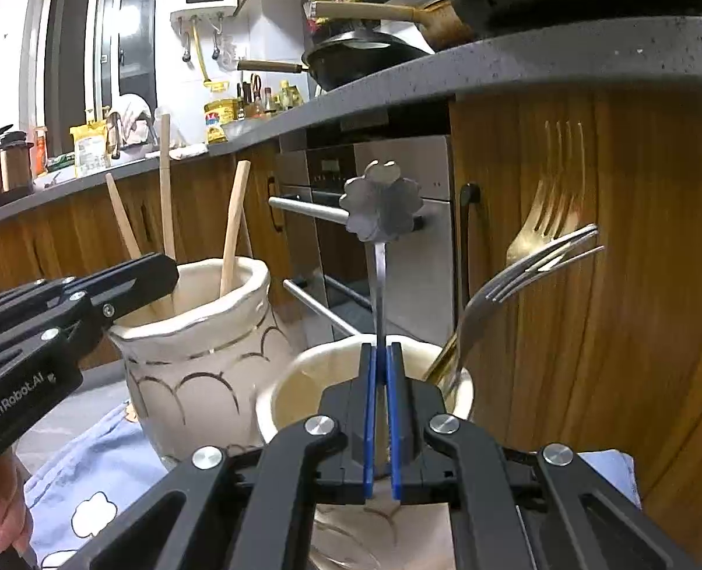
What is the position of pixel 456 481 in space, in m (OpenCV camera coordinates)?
(0.021, 0.042, 0.065)

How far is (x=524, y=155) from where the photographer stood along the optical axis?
0.280 meters

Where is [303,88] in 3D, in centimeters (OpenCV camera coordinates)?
(-24.3, -93.5, 153.1)

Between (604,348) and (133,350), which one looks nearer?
(133,350)

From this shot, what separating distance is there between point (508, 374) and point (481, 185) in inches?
8.56

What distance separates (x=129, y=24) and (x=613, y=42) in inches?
86.19

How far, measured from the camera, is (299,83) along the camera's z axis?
1508mm

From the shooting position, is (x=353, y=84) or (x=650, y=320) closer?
(x=650, y=320)

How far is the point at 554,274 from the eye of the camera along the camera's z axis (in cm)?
29.2

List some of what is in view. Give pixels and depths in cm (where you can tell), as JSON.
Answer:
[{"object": "silver fork", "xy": [528, 265], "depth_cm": 10.5}, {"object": "blue cartoon cloth", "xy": [84, 474]}, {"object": "gold fork", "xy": [551, 195]}, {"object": "shorter cream pot", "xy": [288, 394], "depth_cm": 13.8}]

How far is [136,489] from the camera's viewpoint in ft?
0.673

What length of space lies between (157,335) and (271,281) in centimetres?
109.1

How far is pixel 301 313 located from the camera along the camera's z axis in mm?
996

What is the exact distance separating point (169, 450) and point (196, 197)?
4.000 feet

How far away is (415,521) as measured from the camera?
0.100 metres

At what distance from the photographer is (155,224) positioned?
1.131 metres

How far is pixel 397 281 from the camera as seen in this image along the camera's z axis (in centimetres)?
52.6
